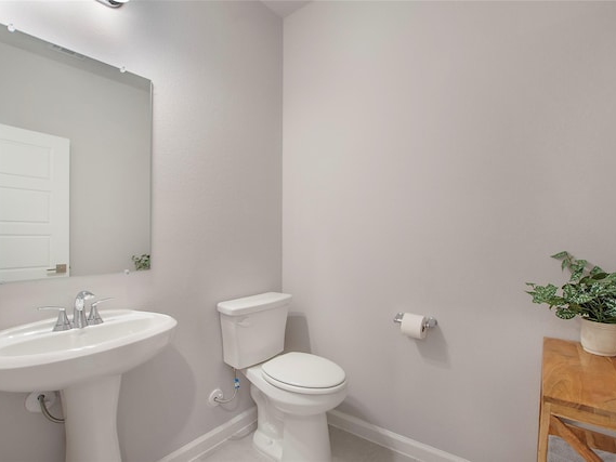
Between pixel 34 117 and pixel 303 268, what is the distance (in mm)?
1503

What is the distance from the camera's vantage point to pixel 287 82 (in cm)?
226

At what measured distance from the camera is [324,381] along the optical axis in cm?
152

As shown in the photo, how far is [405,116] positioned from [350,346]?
134 centimetres

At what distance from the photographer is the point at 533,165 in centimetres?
139

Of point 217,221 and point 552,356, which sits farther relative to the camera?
point 217,221

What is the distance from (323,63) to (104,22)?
1.16m

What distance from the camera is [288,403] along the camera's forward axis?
59.5 inches

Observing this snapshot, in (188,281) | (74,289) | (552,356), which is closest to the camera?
(552,356)

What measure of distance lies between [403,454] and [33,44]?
247cm

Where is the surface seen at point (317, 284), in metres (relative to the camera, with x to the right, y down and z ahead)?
(0.06, 0.34, 2.10)

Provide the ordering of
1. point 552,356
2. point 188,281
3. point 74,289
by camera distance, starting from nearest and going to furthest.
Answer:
point 552,356 → point 74,289 → point 188,281

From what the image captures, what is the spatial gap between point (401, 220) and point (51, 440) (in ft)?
5.83

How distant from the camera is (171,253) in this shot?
65.6 inches

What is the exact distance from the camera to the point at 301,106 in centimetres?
218

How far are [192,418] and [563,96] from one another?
2.29 meters

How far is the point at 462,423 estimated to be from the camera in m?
1.57

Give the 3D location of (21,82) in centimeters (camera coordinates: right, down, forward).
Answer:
(-105, -55, 125)

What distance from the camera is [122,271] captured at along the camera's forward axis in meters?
1.51

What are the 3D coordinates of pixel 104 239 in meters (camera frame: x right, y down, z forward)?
(-0.88, 0.04, 1.46)

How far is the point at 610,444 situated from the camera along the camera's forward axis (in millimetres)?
1086

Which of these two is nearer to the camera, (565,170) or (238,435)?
(565,170)

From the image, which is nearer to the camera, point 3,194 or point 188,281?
point 3,194
